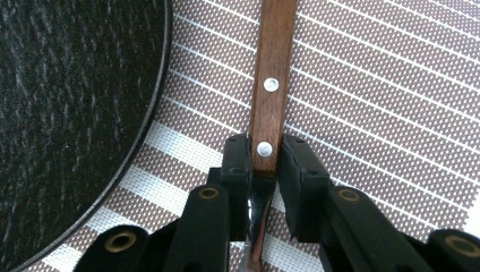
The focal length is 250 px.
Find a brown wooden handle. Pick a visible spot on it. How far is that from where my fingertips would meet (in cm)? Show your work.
Where the fingertips would meet: pixel (259, 150), depth ≈ 11.2 cm
Brown wooden handle: pixel (265, 126), depth ≈ 9.0 cm
Ahead = object depth - fingertip depth = 9.0 - 11.2 = -2.2 cm
Right of the fingertips ≈ 0.1 cm
Down from the fingertips ≈ -1.0 cm
Straight-line distance = √(ahead² + right² + down²) = √((-2.2)² + 0.1² + (-1.0)²) = 2.4 cm
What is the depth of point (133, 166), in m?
0.117
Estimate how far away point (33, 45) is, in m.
0.114
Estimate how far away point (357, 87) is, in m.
0.117
